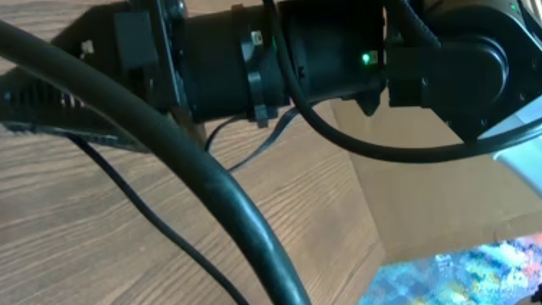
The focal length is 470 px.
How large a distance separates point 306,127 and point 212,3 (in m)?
0.276

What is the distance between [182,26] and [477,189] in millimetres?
817

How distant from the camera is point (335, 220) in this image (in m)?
0.862

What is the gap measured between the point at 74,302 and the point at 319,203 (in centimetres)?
49.7

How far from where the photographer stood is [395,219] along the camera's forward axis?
3.276 ft

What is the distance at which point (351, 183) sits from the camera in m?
0.980

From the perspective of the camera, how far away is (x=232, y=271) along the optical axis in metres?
0.586

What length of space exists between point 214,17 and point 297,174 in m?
0.566

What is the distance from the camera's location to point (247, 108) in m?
0.252

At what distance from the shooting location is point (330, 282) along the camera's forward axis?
2.568 ft

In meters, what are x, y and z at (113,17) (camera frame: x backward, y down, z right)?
(-0.234, -0.064, -0.074)

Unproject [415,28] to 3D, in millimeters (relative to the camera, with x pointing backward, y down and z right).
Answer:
(-213, -57, 67)

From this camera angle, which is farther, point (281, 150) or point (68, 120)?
point (281, 150)

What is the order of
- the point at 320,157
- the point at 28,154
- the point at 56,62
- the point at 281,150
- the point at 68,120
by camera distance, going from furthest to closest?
the point at 320,157 > the point at 281,150 > the point at 28,154 > the point at 68,120 > the point at 56,62

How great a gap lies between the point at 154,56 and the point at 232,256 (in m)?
0.411

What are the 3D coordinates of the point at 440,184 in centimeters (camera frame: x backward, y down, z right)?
(-94.0, 6.7, 35.2)

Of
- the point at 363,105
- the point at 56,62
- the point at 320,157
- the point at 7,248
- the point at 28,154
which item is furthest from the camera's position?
the point at 320,157

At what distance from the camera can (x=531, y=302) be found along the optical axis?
350 mm

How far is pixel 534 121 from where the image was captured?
22.4cm

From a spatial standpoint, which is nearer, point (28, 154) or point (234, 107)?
point (234, 107)

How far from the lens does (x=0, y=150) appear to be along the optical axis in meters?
0.403

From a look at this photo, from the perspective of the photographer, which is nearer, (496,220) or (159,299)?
(159,299)

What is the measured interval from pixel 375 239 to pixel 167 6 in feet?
2.732
